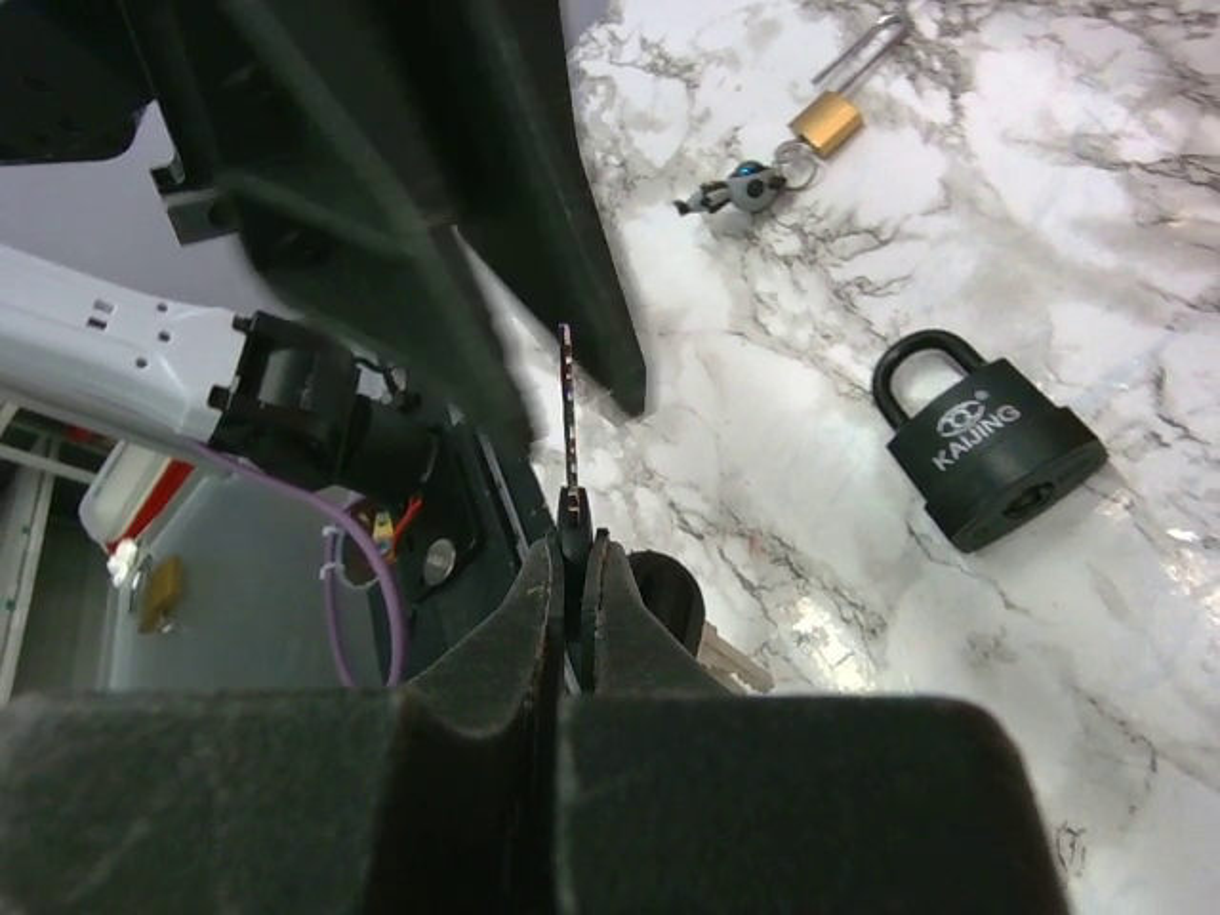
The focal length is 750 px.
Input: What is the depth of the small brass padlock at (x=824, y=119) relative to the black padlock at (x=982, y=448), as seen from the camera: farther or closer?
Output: Farther
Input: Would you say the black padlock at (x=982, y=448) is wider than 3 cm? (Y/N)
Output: Y
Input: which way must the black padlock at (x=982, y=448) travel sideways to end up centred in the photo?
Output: Left
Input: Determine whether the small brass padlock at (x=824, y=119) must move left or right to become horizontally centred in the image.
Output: Left
